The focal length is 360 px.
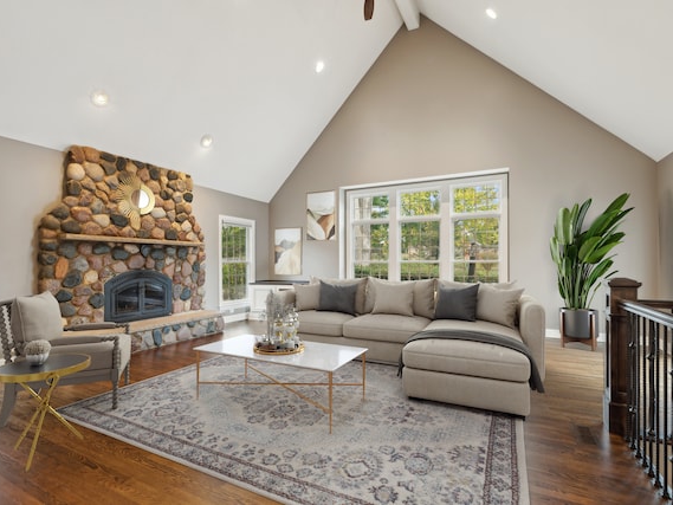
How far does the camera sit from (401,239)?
6.58 meters

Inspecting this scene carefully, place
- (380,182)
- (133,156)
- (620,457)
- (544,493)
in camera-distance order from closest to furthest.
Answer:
(544,493)
(620,457)
(133,156)
(380,182)

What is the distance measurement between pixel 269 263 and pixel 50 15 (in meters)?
5.08

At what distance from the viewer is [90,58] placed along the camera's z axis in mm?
3636

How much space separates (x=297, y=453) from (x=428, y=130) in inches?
208

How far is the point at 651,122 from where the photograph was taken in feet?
13.3

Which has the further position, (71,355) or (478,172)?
(478,172)

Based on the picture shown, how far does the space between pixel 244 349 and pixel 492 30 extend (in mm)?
4846

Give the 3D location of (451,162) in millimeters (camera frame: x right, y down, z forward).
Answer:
(1838, -1441, 5869)

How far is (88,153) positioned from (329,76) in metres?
3.65

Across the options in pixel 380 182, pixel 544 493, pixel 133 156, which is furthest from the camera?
pixel 380 182

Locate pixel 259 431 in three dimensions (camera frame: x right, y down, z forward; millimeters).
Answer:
(-526, 1220, 2488)

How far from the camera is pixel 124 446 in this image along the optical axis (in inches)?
90.5

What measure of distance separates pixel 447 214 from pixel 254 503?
17.2 feet

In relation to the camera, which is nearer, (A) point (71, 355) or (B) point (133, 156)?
(A) point (71, 355)

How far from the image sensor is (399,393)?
3169 millimetres

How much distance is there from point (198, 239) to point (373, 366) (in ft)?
11.8

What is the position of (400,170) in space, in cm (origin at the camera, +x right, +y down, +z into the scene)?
(109, -140, 627)

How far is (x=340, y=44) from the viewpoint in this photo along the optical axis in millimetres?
5501

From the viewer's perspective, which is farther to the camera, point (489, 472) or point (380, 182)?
point (380, 182)

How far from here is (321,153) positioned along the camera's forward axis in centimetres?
698

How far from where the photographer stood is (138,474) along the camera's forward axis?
2.01 m

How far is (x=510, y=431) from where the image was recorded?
251cm
